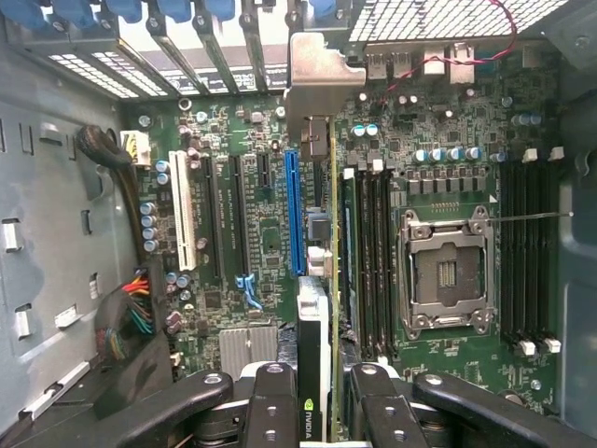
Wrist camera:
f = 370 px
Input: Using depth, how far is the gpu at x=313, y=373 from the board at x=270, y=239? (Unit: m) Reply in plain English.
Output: Just about 0.163 metres.
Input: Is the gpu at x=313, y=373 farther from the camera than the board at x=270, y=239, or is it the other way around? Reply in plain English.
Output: The board, I'd say.
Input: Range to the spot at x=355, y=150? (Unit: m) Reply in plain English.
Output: Around 0.275 metres.
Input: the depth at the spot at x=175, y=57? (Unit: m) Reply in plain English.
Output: Close to 0.188 metres.
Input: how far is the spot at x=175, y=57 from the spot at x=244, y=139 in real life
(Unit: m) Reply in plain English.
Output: The distance is about 0.090 metres.
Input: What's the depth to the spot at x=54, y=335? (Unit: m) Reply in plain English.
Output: The camera is 0.179 metres from the spot at x=54, y=335.
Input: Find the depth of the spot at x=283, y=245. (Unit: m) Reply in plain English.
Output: Roughly 0.281 metres from the viewpoint.
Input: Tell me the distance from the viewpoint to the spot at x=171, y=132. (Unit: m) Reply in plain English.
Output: It's about 0.269 metres away.
